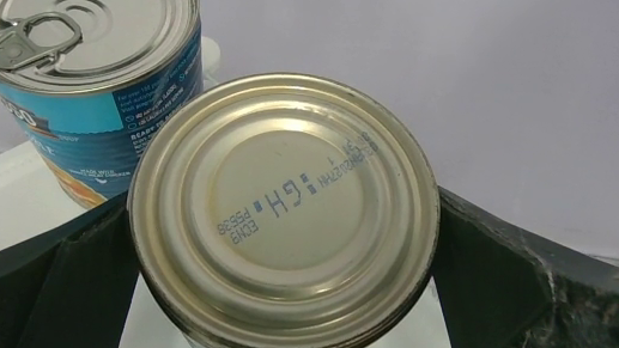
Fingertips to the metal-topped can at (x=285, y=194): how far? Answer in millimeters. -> 40 millimeters
